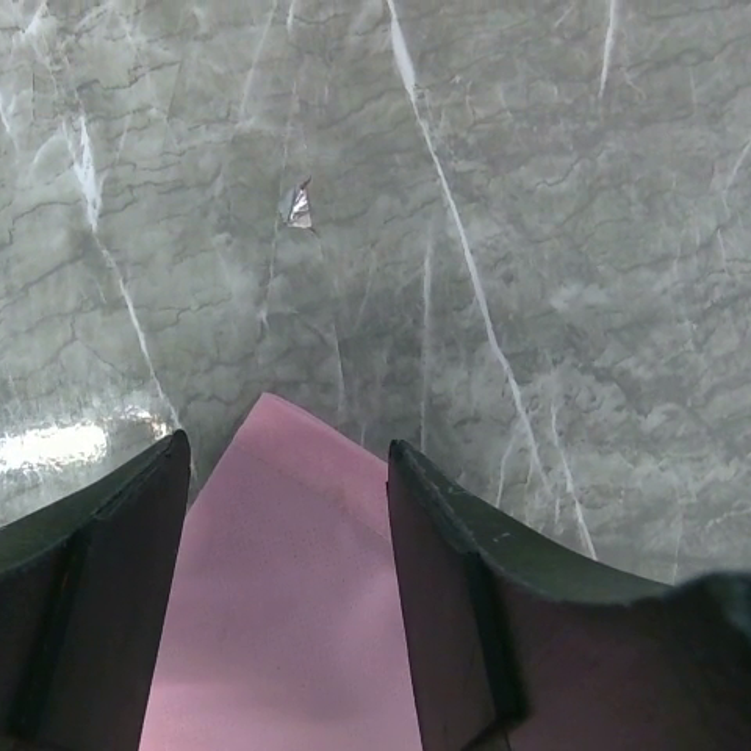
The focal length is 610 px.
Prompt: how far is the hand from the pink cloth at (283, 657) at the finger tips
(in cm) Digits only.
Response: 6

